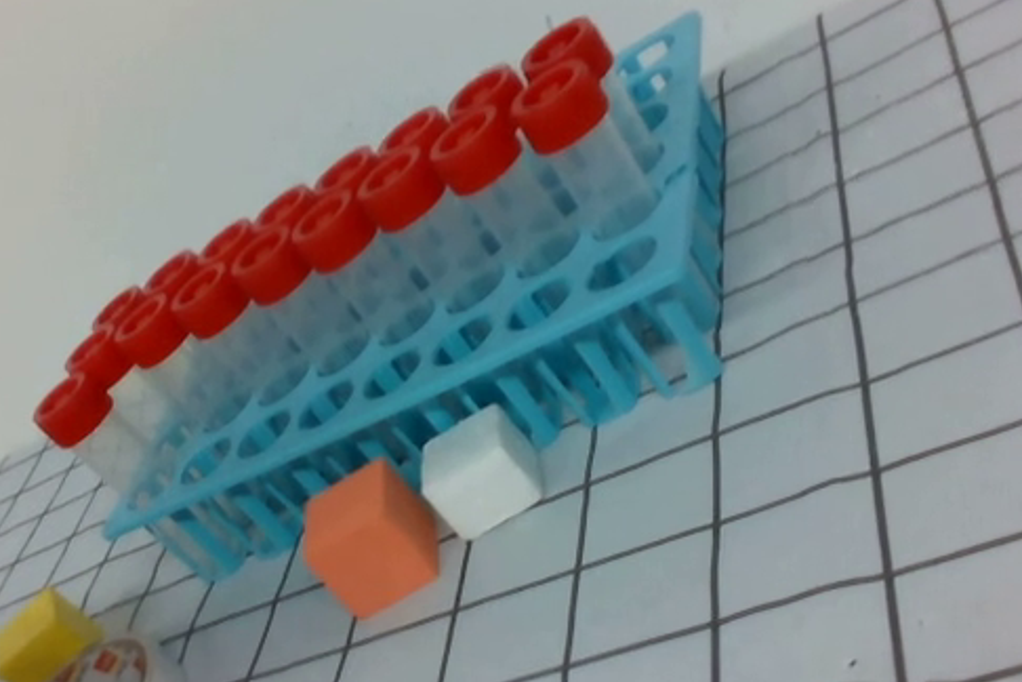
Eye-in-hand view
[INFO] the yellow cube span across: 0.040 m
